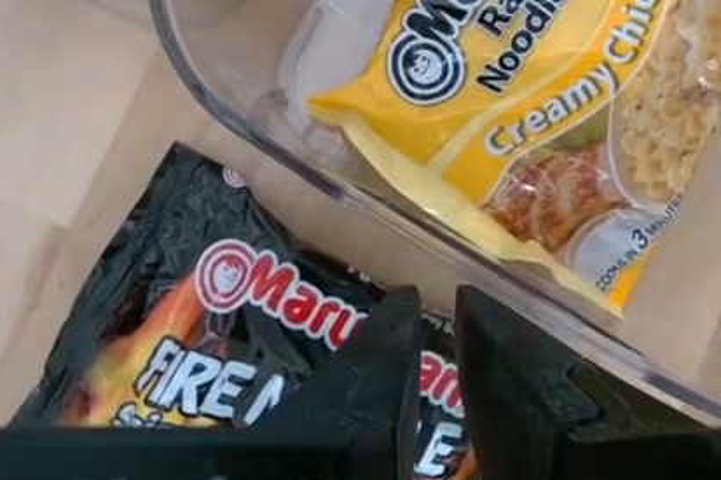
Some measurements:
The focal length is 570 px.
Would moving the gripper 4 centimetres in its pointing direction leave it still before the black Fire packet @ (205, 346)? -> Yes.
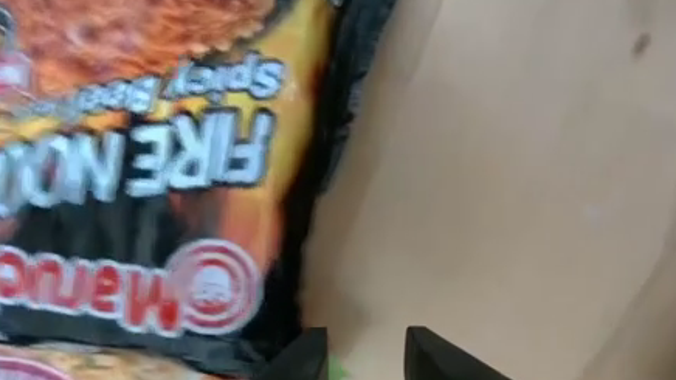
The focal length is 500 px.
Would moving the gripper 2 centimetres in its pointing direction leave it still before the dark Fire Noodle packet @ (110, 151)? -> Yes.
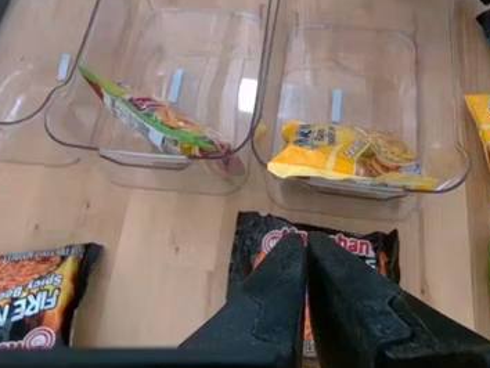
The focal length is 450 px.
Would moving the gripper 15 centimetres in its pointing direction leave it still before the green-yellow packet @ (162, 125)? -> Yes.
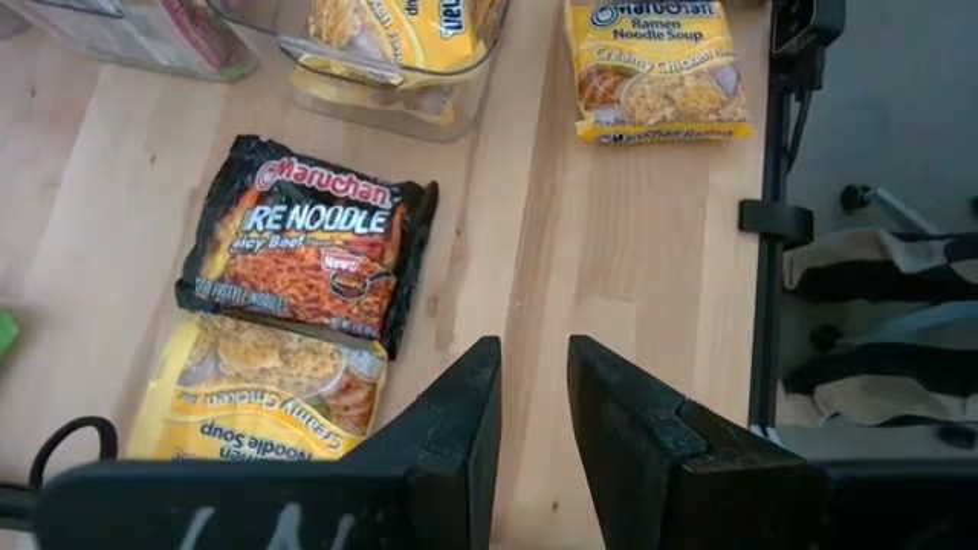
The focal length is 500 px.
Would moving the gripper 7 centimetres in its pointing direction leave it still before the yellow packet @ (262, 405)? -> Yes.
